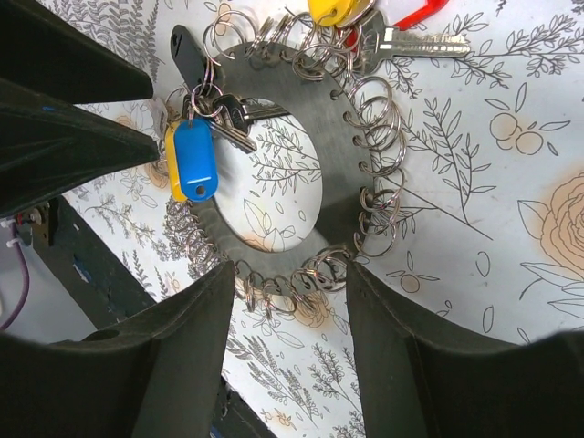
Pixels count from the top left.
From the lens, the silver key at x=429, y=41 is about 13.6 centimetres away.
The lateral offset of the silver key at x=429, y=41 from the gripper fingertips is 5.3 centimetres right.
